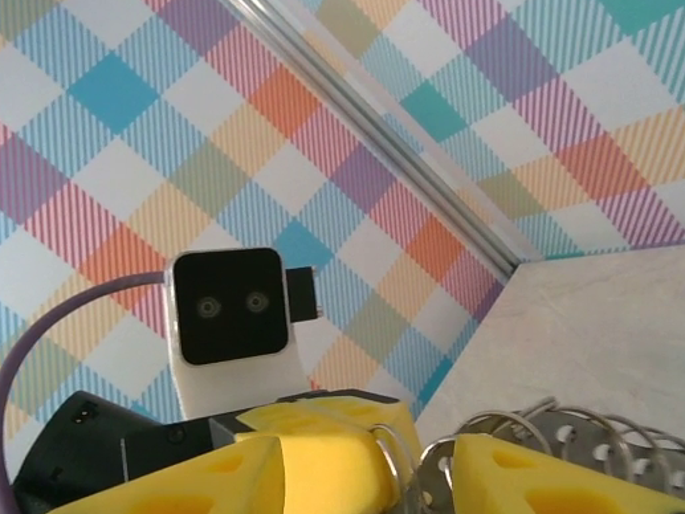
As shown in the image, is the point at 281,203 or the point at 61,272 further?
the point at 281,203

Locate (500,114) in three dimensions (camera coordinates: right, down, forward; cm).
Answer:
(20.6, -18.6, 67.5)

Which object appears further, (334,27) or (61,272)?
(334,27)

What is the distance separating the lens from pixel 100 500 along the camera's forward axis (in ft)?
0.230

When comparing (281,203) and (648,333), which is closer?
(648,333)

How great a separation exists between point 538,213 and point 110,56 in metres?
0.665

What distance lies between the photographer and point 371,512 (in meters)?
0.111

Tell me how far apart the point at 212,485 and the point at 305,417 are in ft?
0.235

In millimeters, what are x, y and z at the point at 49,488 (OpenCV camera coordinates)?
(-120, 95, 213)

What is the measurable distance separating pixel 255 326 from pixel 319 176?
0.663m

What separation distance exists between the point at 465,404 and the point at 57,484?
591 mm

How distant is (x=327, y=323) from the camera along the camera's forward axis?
0.819m

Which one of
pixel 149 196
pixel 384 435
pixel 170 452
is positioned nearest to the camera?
pixel 384 435

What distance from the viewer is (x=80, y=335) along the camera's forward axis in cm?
69.8

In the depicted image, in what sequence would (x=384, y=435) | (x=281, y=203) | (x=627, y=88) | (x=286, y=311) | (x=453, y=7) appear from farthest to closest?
(x=281, y=203), (x=453, y=7), (x=627, y=88), (x=286, y=311), (x=384, y=435)

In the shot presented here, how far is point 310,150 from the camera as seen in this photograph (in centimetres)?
83.8

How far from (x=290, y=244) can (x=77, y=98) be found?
1.175 feet

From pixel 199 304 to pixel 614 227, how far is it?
0.661m

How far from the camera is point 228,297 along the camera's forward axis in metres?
0.191

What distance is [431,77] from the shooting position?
0.704 meters

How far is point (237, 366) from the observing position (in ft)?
0.630

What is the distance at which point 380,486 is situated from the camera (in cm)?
11.2

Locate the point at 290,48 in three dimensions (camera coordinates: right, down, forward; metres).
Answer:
(-0.080, -0.326, 0.820)
